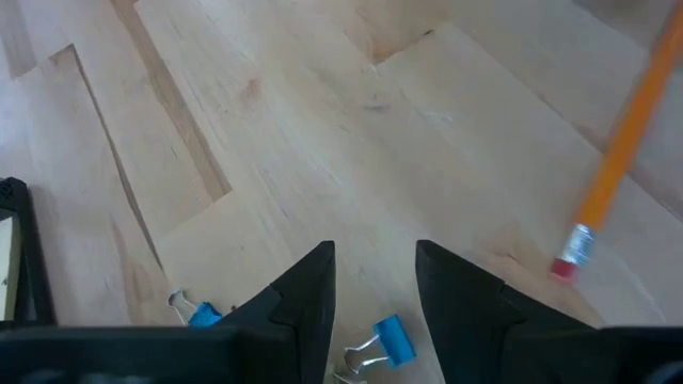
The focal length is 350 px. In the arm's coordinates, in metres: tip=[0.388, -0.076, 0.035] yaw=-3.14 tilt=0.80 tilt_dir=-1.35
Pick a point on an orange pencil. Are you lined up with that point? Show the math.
Orange pencil: pixel (613, 160)
Spot straight below the gripper: (386, 272)
Offset right in the picture ≈ 0.090 m
Offset up in the picture ≈ 0.039 m
Picture right, in the arm's axes = (cos(yaw), sin(yaw)) = (cos(-3.14), sin(-3.14)) = (-1.000, -0.002)
Picture up, in the arm's axes = (-sin(yaw), cos(yaw)) = (0.002, -1.000)
Move = offset right * picture right + offset up * picture up = 0.090 * (-1.000, -0.002) + 0.039 * (0.002, -1.000) = (-0.090, -0.039) m
New position = tip + move = (0.388, -0.076) + (-0.090, -0.039) = (0.298, -0.115) m
Length of the move = sqrt((-0.090)^2 + (-0.039)^2) = 0.098 m
Lined up (within 0.02 m)? 0.098 >= 0.02, so no
